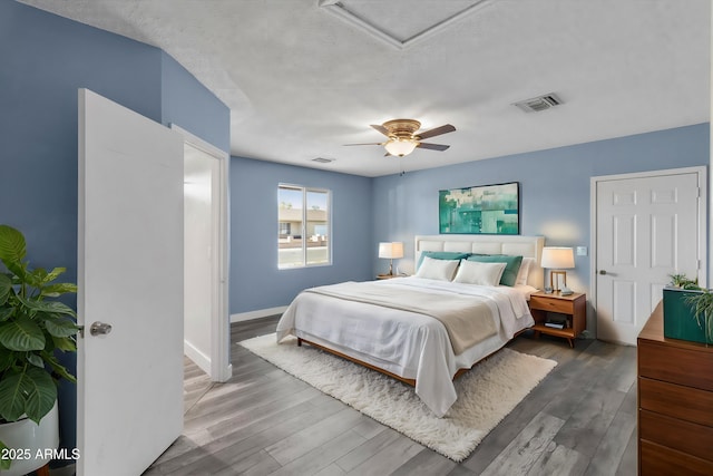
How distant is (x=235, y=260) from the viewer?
16.6 feet

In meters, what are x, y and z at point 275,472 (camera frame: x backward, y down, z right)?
(-1.94, 1.35, -0.47)

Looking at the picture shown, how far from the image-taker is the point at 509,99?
287 centimetres

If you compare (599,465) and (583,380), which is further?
(583,380)

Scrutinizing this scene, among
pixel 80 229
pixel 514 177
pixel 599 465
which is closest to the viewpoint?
pixel 80 229

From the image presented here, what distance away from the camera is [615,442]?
219 centimetres

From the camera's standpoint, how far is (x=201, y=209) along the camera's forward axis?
339 centimetres

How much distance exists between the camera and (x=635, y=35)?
76.1 inches

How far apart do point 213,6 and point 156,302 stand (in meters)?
1.65

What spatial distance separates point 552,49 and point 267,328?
4413 mm

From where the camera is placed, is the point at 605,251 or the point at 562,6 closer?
the point at 562,6

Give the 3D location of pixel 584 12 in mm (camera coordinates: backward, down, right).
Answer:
(-1739, -1167, 1181)

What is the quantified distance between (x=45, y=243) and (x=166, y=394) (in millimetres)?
1100

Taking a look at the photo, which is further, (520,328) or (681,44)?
(520,328)

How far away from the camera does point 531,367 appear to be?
11.0ft

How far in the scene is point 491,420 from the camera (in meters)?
2.41

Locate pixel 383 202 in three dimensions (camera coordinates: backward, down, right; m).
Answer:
(-6.80, -0.72, 0.55)

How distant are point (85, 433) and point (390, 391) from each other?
81.7 inches

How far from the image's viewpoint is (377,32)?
1.88m

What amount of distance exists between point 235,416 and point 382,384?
4.07ft

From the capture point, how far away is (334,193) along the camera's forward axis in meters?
6.40

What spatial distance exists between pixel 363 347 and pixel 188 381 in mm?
1657

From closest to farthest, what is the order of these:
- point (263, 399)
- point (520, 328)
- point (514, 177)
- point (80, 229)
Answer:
1. point (80, 229)
2. point (263, 399)
3. point (520, 328)
4. point (514, 177)
